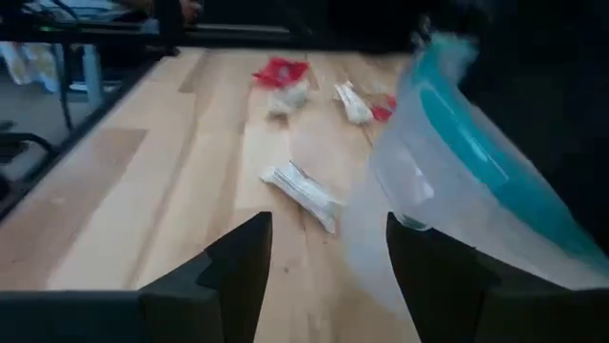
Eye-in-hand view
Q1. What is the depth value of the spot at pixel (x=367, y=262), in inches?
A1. It's about 7.7 in away.

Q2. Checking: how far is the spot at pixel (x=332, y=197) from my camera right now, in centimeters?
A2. 24.5 cm.

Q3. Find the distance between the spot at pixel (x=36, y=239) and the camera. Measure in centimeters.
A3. I'd say 19.8 cm.

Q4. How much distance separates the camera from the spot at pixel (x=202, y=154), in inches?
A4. It's 11.6 in away.

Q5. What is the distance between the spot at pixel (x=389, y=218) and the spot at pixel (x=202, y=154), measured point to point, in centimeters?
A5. Just about 23.1 cm.

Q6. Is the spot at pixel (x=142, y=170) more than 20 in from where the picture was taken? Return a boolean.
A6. false

